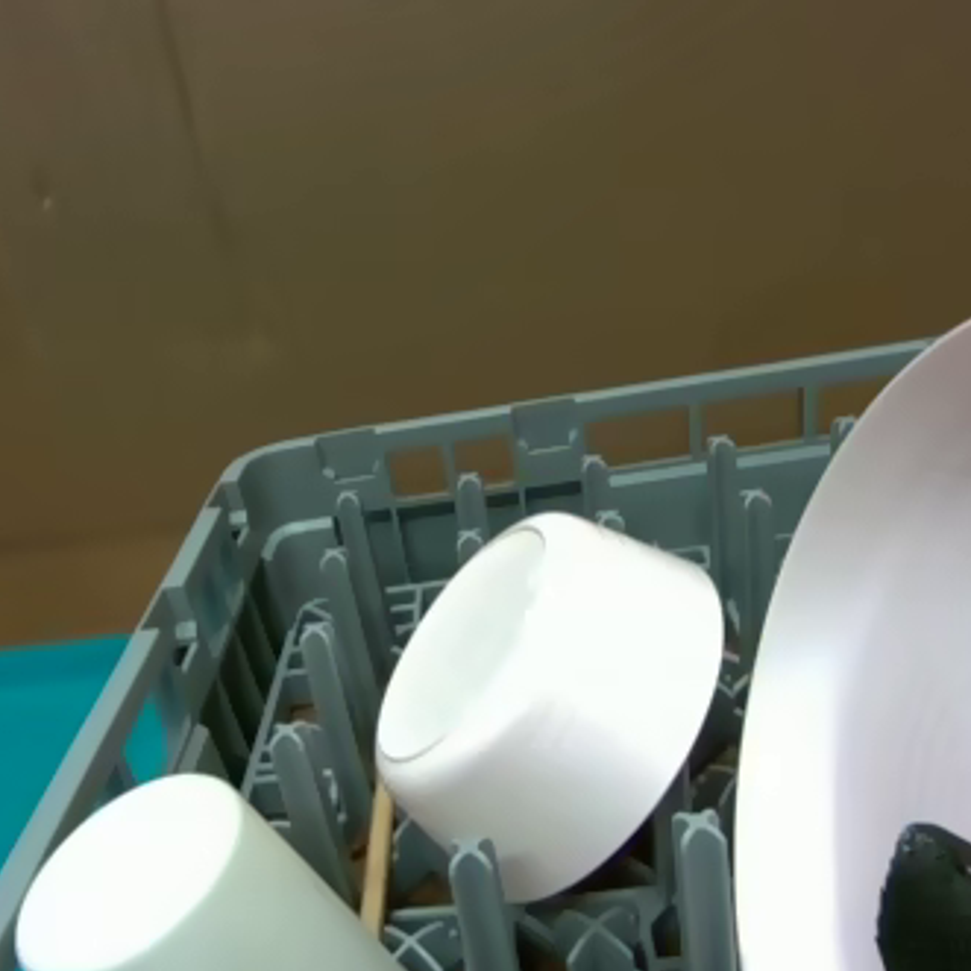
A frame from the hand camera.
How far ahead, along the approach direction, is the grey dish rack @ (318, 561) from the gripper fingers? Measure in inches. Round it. 14 inches
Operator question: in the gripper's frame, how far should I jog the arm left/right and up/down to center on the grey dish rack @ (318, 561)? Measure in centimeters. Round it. left 5 centimeters, down 14 centimeters
